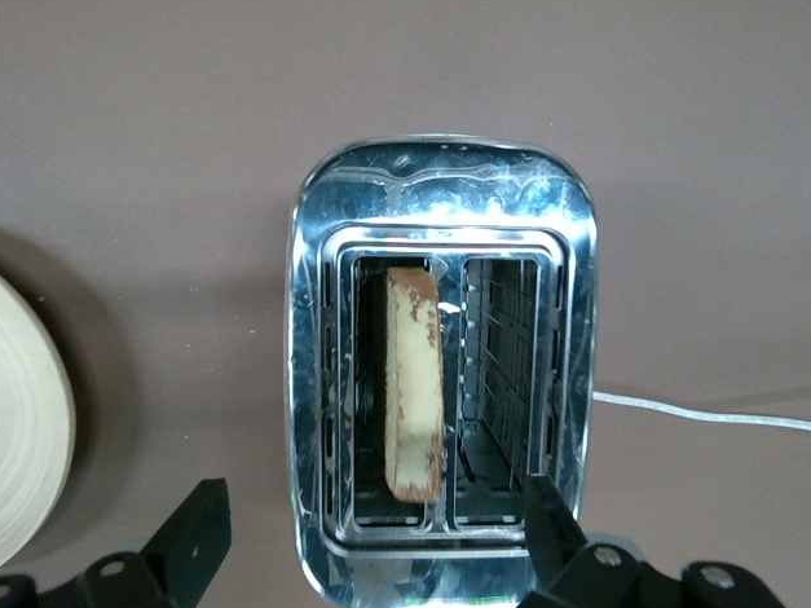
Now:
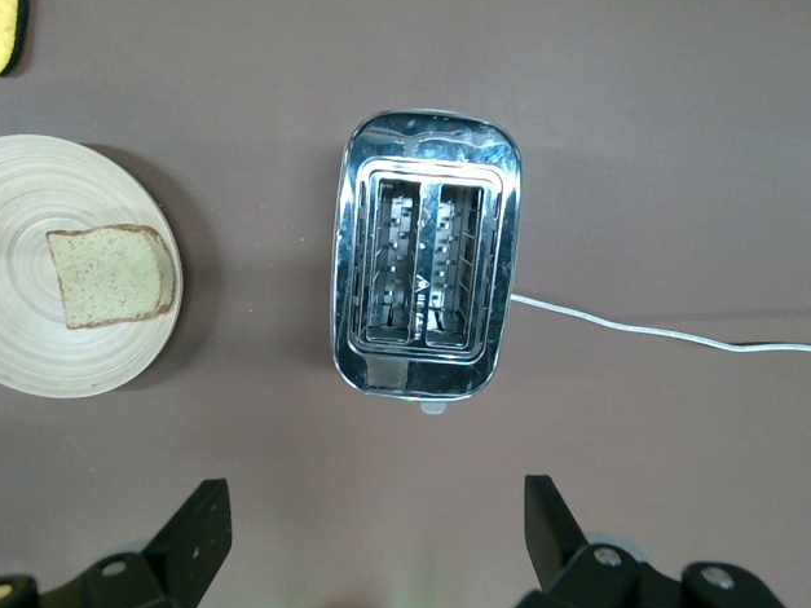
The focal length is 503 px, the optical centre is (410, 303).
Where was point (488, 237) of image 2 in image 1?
[547, 342]
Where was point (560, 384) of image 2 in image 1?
[630, 503]
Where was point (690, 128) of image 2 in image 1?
[783, 139]
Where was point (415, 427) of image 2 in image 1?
hidden
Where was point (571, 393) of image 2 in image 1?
[645, 514]
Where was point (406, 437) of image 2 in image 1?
hidden
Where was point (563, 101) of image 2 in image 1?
[607, 113]
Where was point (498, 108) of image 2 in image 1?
[517, 128]
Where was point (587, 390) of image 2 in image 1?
[668, 506]
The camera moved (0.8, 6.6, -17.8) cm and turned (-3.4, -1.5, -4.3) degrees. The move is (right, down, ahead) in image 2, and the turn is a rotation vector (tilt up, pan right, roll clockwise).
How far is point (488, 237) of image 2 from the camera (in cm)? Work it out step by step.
Same point in image 1: (547, 342)
Lens distortion: small
Corrected for the turn = (547, 342) rotated by (3.4, 1.5, 4.3) degrees = (559, 323)
Disparity in y = 323 - 237 = 86 px
Pixels from centre = 323 - 303 = 20 px
Depth = (focal length * move down - pixels from centre * move ahead) / disparity = (503 * 6.6 - 20 * (-17.8)) / 86 = (3319.8 - (-356)) / 86 = 3675.8 / 86 = 42.7 cm
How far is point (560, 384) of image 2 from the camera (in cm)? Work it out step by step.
Same point in image 1: (630, 503)
Lens distortion: small
Corrected for the turn = (630, 503) rotated by (3.4, 1.5, 4.3) degrees = (626, 487)
Disparity in y = 487 - 384 = 103 px
Pixels from centre = 487 - 303 = 184 px
Depth = (focal length * move down - pixels from centre * move ahead) / disparity = (503 * 6.6 - 184 * (-17.8)) / 103 = (3319.8 - (-3275.2)) / 103 = 6595 / 103 = 64.0 cm
